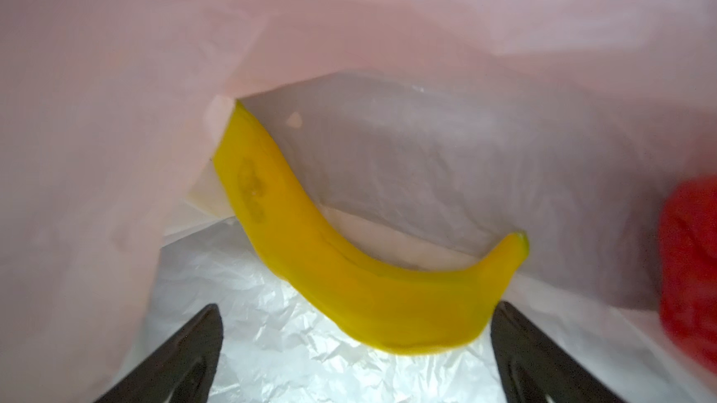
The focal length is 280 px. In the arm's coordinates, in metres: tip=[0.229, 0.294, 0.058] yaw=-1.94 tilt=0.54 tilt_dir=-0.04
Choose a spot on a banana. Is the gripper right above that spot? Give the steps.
Banana: at (411, 312)
Spot straight below the gripper: (365, 292)
Offset right in the image ≈ 0.019 m
Offset up in the image ≈ -0.009 m
Image right, in the arm's axes = (cos(yaw), sin(yaw)) = (cos(-1.94), sin(-1.94)) = (-0.361, -0.933)
Image up, in the arm's axes = (-sin(yaw), cos(yaw)) = (0.933, -0.361)
Move = offset right × image right + offset up × image up = 0.019 × (-0.361, -0.933) + (-0.009) × (0.933, -0.361) = (-0.015, -0.014) m
Target = tip + move = (0.229, 0.294) + (-0.015, -0.014) = (0.214, 0.280) m
Distance to move = √((-0.015)² + (-0.014)²) = 0.021 m
Lined up (within 0.02 m)? 0.021 ≥ 0.02, so no
